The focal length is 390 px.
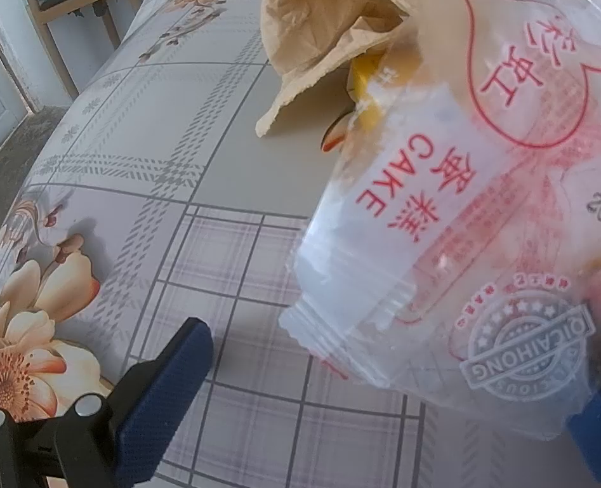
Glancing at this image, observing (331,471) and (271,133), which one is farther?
(271,133)

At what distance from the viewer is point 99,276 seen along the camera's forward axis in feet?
0.48

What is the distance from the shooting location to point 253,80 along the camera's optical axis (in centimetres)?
20.0

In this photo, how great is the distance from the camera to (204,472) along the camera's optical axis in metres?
0.10

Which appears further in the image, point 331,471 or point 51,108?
point 51,108

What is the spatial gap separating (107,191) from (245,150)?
71 mm

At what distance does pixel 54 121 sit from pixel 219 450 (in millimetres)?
1434

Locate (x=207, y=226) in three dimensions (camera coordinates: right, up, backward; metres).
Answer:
(-0.036, 0.006, -0.150)

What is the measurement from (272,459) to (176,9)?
33.7 centimetres

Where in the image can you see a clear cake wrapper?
[483, 198]

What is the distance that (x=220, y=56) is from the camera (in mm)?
221

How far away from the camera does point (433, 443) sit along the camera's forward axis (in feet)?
0.32

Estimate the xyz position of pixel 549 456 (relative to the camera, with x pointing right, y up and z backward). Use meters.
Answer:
(0.070, -0.066, -0.087)

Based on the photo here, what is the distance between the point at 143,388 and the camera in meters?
0.08

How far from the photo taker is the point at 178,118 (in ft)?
0.63

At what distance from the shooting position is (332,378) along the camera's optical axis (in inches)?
4.44

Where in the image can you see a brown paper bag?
[343, 20]

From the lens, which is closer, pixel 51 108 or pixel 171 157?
pixel 171 157

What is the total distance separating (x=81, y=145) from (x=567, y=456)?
10.31 inches
